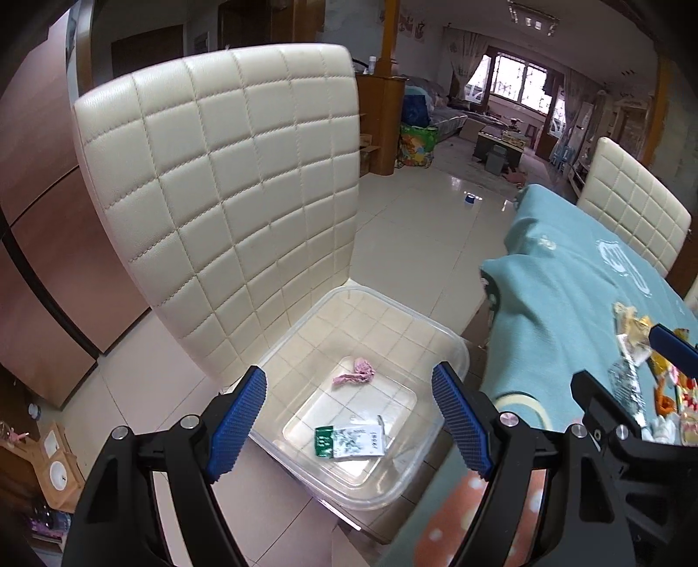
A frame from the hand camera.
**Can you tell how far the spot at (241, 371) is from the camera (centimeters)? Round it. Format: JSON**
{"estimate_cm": 44}

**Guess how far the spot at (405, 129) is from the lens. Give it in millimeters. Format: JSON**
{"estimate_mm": 2062}

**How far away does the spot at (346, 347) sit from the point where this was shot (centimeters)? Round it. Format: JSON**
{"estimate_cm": 51}

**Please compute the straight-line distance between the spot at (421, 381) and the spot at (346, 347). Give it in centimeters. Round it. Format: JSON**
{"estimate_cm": 16}

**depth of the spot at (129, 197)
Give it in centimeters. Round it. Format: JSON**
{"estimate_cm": 17}

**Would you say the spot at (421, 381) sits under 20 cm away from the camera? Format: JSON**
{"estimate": false}

